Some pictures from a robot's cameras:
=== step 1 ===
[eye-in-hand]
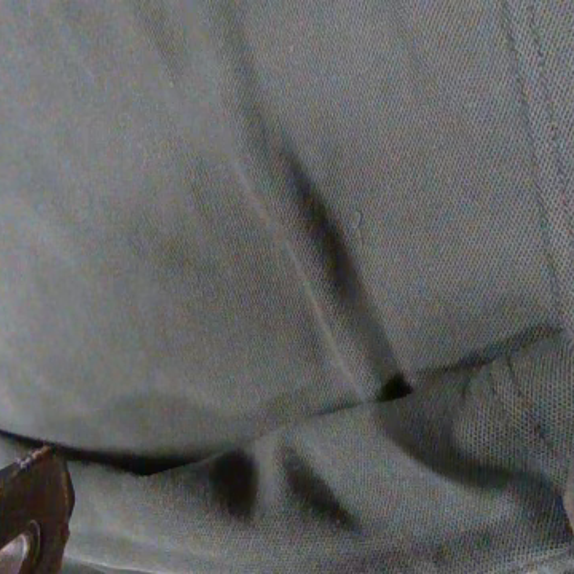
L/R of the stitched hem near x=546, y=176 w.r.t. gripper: Right.
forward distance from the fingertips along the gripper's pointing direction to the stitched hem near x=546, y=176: 4.4 centimeters.
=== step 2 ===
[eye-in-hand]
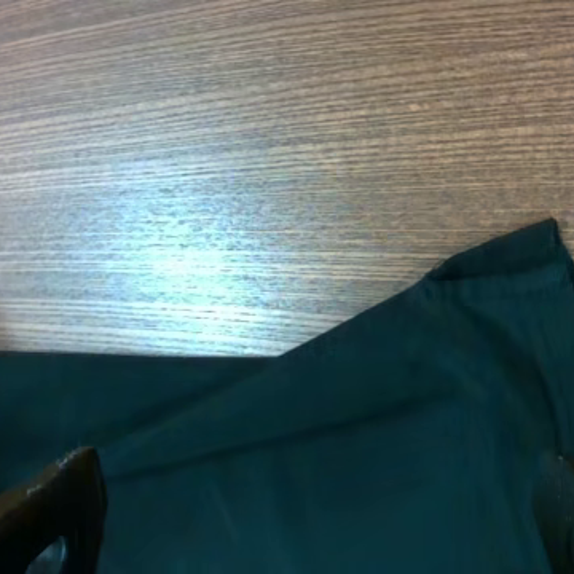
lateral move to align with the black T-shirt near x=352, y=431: Right 0.8 centimeters.
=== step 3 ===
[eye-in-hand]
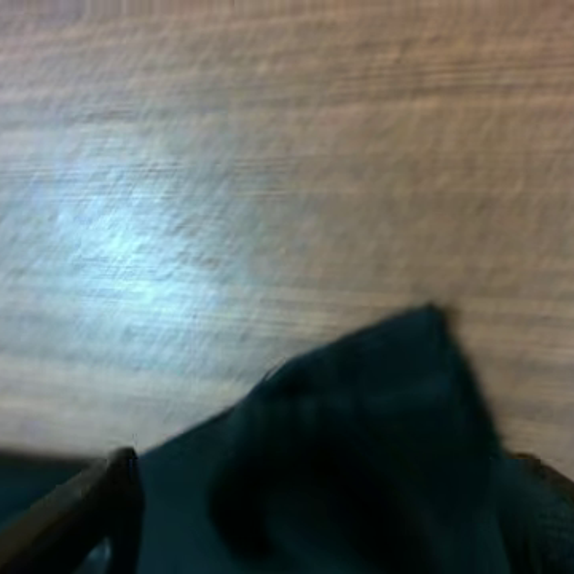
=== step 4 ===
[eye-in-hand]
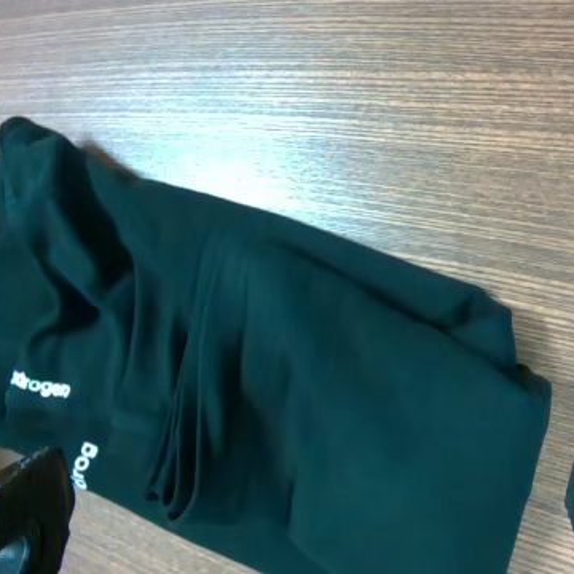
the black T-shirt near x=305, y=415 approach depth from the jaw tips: 13.3 centimeters.
